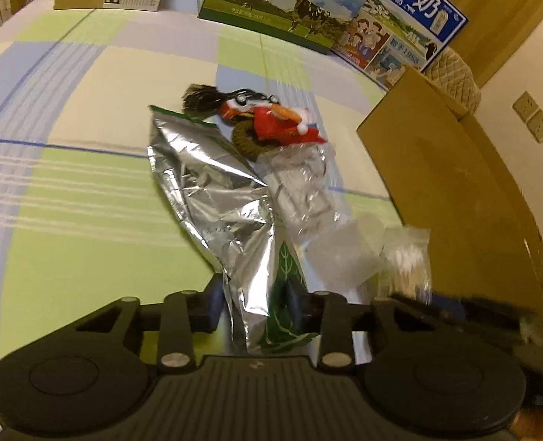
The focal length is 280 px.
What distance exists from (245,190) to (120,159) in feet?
0.37

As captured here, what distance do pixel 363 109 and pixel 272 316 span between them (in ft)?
1.33

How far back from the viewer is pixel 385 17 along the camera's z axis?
41.4 cm

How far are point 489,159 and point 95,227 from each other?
53.2 cm

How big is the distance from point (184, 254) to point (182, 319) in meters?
0.10

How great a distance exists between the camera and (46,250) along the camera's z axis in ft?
0.43

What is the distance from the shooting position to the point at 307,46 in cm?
45.6

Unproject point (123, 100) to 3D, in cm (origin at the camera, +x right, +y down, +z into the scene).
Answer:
(-13.6, -11.2, 21.2)

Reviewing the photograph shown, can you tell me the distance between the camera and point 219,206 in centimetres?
14.7

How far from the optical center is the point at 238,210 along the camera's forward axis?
14.4cm

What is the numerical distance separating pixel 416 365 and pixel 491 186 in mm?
241

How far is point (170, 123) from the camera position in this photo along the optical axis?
17.0 cm

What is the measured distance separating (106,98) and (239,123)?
131mm

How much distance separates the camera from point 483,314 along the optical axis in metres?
0.16

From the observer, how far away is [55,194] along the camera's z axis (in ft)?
0.48

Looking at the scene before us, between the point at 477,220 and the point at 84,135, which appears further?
the point at 477,220

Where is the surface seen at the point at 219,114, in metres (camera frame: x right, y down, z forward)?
(-0.050, -0.103, 0.251)

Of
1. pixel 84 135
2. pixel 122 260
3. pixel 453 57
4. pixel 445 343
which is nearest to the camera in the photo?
pixel 445 343

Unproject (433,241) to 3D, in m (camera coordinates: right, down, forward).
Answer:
(0.182, 0.024, 0.270)

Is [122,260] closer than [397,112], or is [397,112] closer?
[122,260]

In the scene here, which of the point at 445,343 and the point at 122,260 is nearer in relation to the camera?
the point at 445,343

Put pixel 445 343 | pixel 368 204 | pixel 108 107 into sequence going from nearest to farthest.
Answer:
pixel 445 343 < pixel 108 107 < pixel 368 204

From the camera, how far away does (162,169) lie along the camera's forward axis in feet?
0.55
